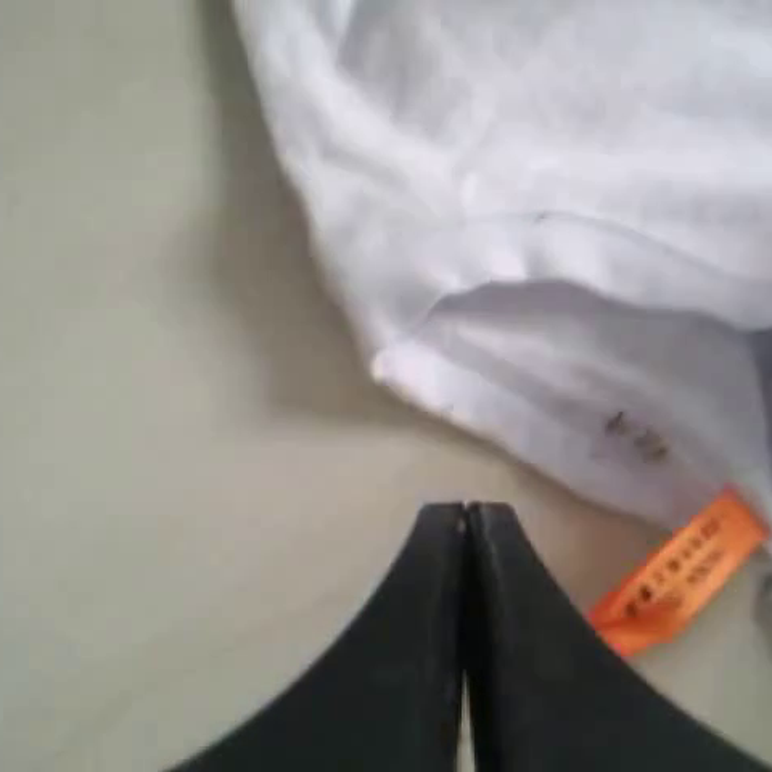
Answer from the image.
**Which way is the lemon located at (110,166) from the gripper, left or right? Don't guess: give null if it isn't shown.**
null

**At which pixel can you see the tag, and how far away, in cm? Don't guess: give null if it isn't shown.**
(679,576), 16.5 centimetres

